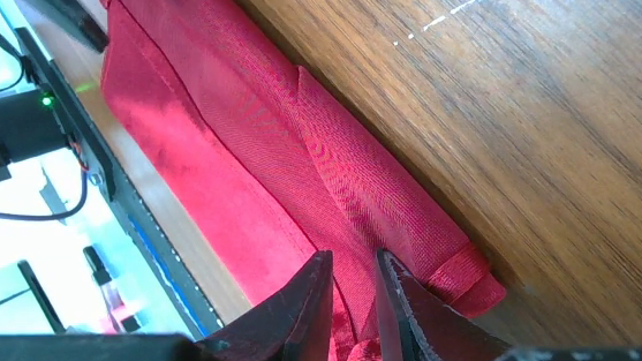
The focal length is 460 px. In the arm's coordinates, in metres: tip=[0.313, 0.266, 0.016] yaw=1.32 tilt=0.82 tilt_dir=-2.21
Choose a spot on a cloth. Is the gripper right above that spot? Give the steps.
Cloth: pixel (281, 178)
Spot straight below the gripper: (364, 253)
Offset right in the image ~ -0.049 m
Offset up in the image ~ 0.008 m
Image right, in the arm's axes = (cos(yaw), sin(yaw)) = (cos(1.32), sin(1.32)) = (0.248, 0.969)
Image up, in the arm's axes = (-sin(yaw), cos(yaw)) = (-0.969, 0.248)
Move = offset right * image right + offset up * image up = -0.049 * (0.248, 0.969) + 0.008 * (-0.969, 0.248) = (-0.020, -0.045) m
Target = tip + move = (0.313, 0.266) + (-0.020, -0.045) = (0.293, 0.221) m
Distance to move = sqrt((-0.020)**2 + (-0.045)**2) = 0.049 m
Lined up (within 0.02 m)? 0.049 >= 0.02, so no
